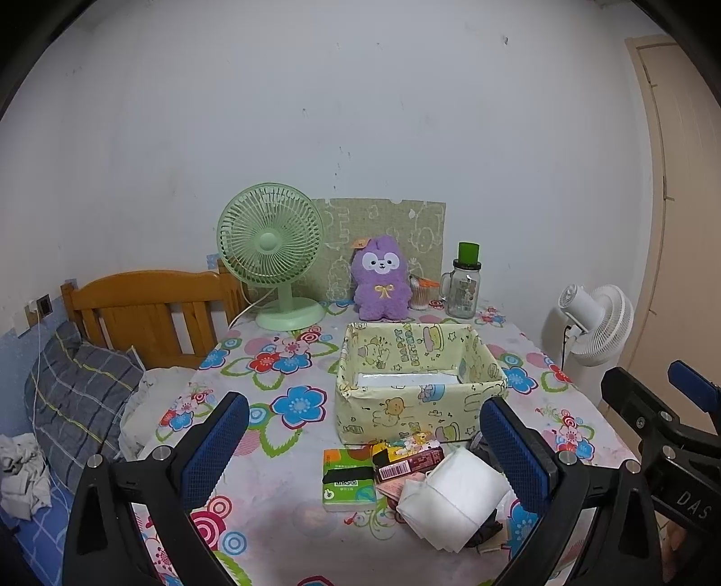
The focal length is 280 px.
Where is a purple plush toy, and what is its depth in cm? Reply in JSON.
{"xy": [379, 267], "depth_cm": 65.9}
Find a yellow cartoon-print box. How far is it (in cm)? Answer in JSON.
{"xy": [449, 350], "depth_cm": 42.2}
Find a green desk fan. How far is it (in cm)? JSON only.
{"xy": [269, 226], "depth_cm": 48.3}
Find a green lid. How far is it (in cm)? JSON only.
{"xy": [467, 249], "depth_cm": 61.7}
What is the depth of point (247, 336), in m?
0.58
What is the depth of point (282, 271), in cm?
53.5
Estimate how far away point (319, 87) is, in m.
0.55
